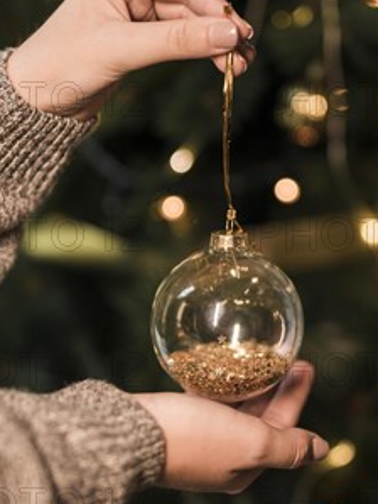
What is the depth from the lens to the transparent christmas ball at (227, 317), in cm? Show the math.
Edges: (172, 269), (282, 379)
Actual span across the view ≈ 9.7 cm
Apparent span = √((282 - 172)² + (379 - 269)²) = 156 px
Focal length ≈ 1120 px
Distance = focal length · actual span / apparent span = 1120 · 9.7 / 156 = 69.6 cm
